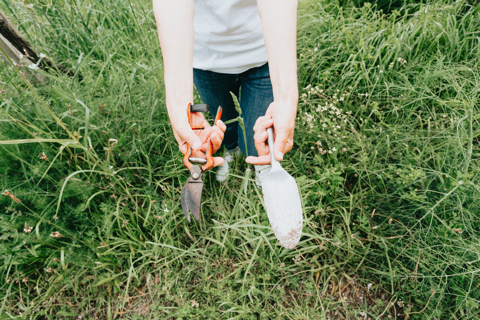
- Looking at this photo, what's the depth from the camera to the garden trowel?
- 62.6 cm.
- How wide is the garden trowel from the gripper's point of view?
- 7.4 cm.
